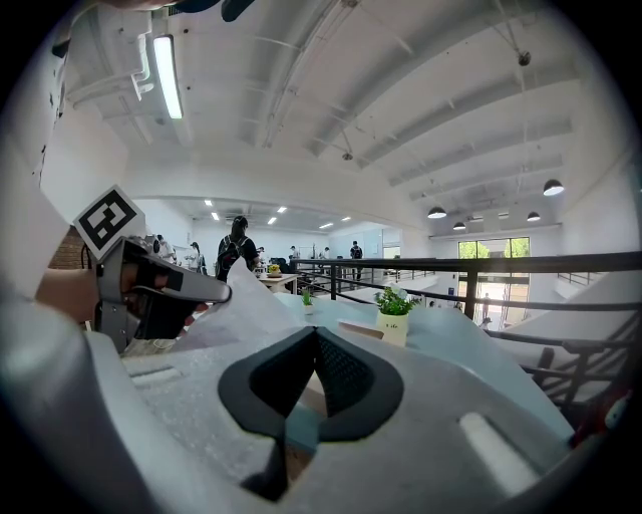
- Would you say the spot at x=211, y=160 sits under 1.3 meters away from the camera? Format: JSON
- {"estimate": false}
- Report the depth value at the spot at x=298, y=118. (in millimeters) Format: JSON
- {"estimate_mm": 2320}
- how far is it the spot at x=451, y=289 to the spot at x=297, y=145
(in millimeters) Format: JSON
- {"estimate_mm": 8540}
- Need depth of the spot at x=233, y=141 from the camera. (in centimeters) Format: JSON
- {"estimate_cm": 252.9}
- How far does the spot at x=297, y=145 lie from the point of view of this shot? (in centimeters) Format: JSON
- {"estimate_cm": 303.0}
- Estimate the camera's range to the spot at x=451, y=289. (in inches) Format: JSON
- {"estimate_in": 228.2}
